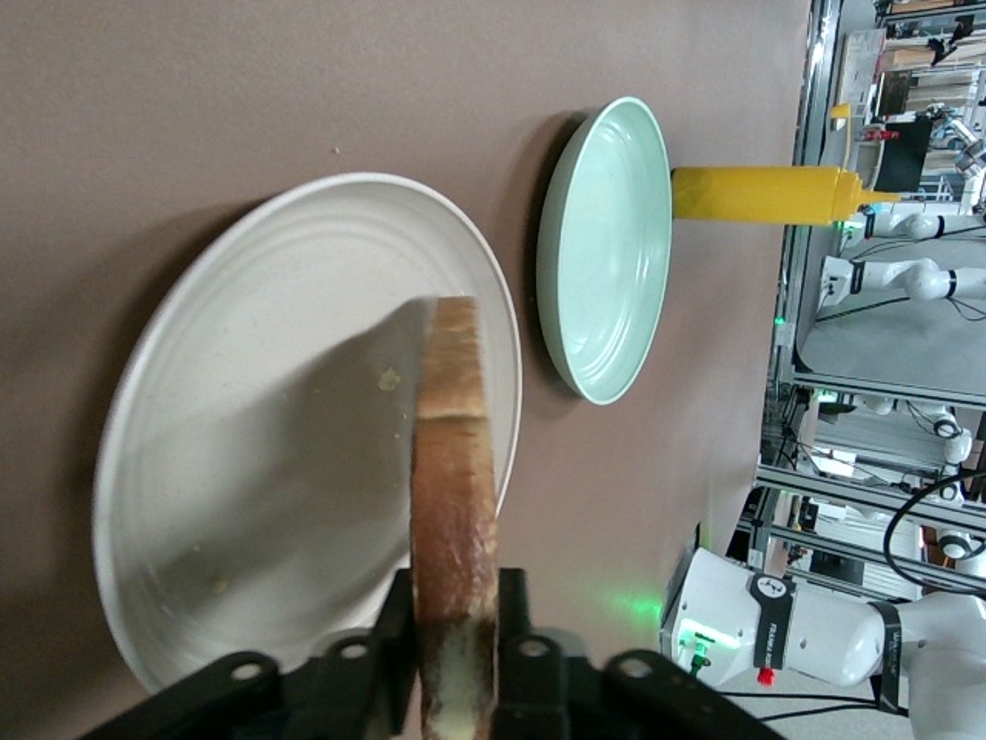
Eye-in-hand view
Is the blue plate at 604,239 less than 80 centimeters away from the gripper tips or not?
yes
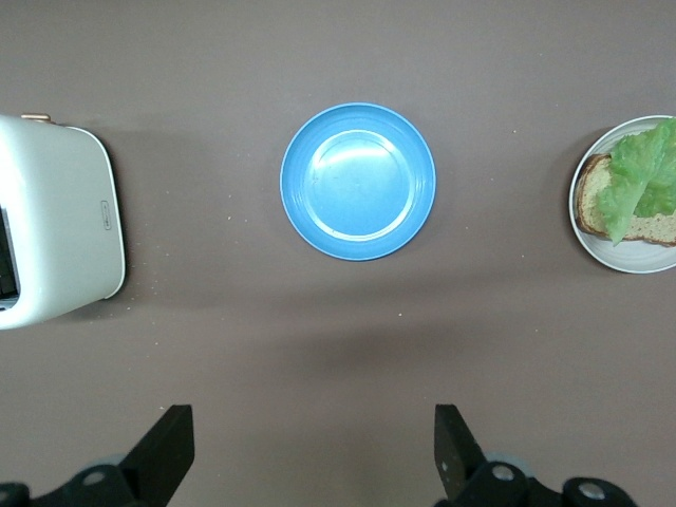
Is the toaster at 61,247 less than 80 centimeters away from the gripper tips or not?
yes
